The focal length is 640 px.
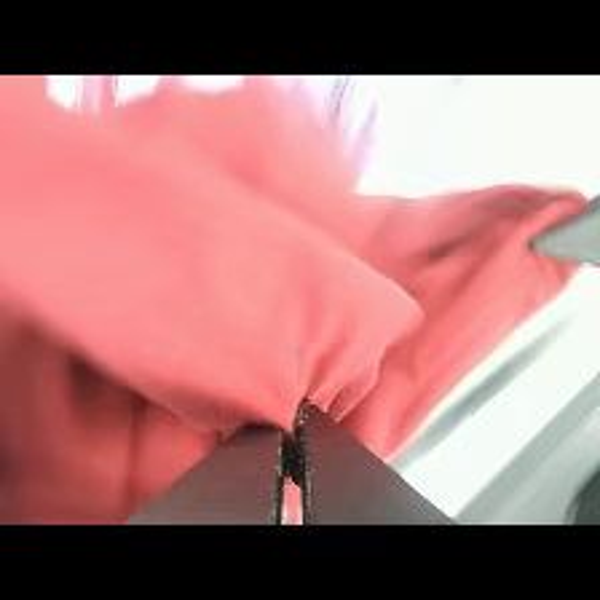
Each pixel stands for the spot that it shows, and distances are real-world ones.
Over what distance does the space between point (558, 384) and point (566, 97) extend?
255mm

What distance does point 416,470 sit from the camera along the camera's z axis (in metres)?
0.472

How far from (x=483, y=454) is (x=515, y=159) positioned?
9.40 inches

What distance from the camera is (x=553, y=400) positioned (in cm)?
57.5

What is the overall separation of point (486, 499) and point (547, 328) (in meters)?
0.166

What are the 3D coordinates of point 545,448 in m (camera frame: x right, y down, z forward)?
(0.232, 0.121, 0.564)

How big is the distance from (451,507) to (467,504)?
0.062ft

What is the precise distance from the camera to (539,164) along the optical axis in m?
0.538

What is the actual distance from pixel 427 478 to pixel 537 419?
0.144 metres

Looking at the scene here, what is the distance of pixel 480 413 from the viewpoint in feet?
1.694

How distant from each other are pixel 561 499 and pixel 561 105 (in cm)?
34.8

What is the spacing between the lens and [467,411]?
0.508 m

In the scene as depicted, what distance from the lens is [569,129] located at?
56.6 centimetres

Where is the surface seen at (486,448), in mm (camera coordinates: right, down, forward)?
(166, 111, 518)

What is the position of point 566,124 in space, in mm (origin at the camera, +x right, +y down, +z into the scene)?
(251, -163, 565)

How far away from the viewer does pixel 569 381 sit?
590 mm

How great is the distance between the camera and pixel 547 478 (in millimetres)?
564

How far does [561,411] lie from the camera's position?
581 mm
